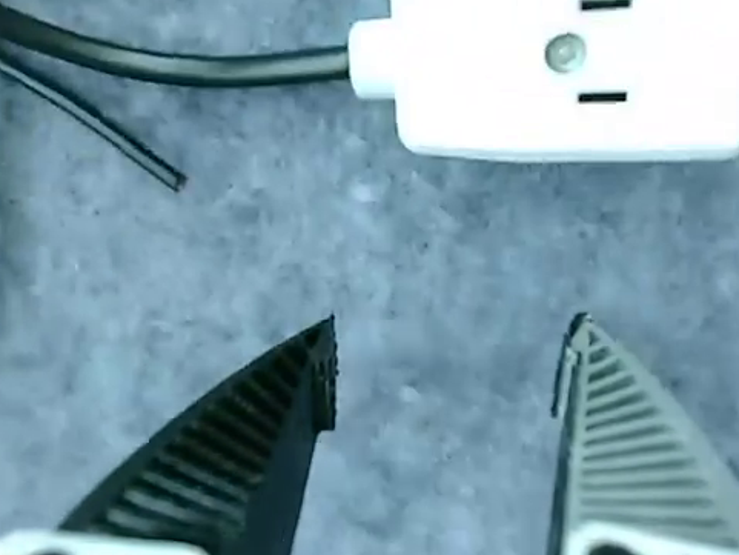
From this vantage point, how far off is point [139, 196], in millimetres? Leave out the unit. 129
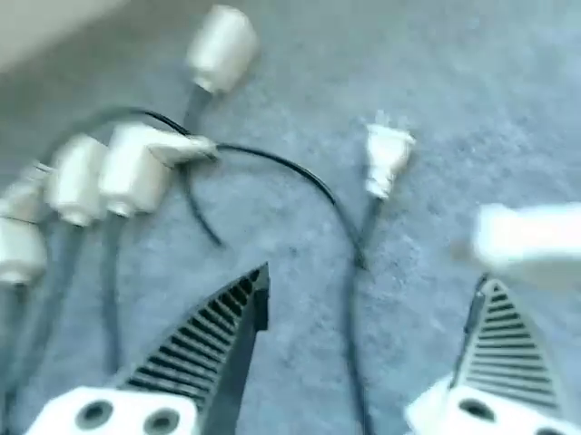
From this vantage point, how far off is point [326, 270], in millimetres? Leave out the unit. 199
